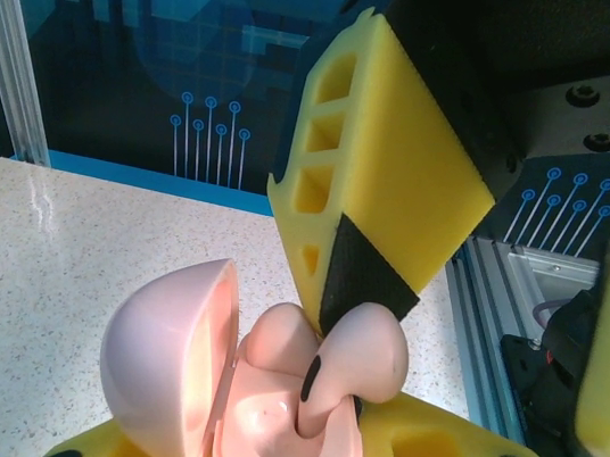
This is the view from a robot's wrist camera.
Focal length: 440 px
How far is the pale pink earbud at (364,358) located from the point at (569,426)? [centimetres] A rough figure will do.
44

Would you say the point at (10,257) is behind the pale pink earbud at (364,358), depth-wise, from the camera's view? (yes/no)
yes

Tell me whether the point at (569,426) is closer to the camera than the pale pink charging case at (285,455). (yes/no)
no

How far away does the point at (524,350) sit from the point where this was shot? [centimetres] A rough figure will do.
51

